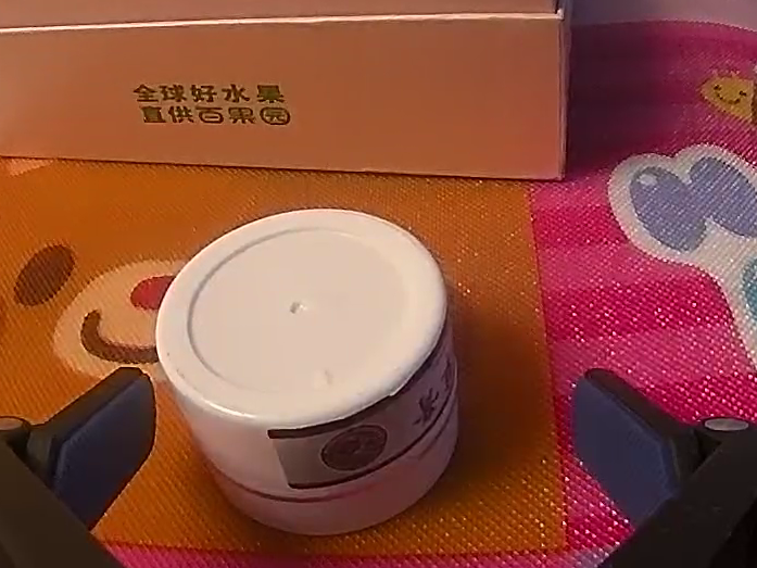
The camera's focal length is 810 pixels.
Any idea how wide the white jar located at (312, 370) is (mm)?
50
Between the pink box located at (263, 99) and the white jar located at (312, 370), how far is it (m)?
0.112
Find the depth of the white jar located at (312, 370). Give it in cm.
13.3
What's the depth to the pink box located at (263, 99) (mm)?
228
